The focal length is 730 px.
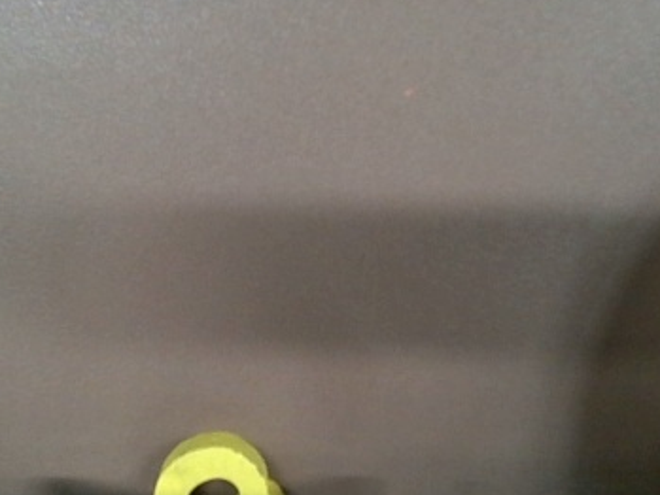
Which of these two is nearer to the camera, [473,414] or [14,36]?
[14,36]

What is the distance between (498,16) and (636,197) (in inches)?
1.87

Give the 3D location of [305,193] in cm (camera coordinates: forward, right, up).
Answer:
(15.1, -0.5, 1.1)

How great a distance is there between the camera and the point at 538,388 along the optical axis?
16.2 centimetres

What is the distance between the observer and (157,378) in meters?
0.15

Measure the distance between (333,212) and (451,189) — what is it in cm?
2.5

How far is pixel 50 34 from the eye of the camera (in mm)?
141

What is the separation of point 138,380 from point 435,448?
0.220 feet

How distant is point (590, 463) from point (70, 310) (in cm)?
11.9

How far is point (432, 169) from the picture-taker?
152 mm

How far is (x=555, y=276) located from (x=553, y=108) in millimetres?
35

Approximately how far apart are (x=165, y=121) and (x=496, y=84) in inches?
2.64

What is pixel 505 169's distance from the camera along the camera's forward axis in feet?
0.50

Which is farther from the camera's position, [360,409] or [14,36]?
[360,409]

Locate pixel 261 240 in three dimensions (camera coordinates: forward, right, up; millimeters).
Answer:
(152, -14, 1)

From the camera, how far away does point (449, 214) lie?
15.4cm

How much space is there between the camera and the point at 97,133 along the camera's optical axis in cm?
14.5

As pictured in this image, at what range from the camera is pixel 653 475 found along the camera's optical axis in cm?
16.8

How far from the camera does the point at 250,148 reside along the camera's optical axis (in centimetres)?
14.8

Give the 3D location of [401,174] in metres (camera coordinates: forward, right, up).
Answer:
(0.152, 0.014, 0.015)
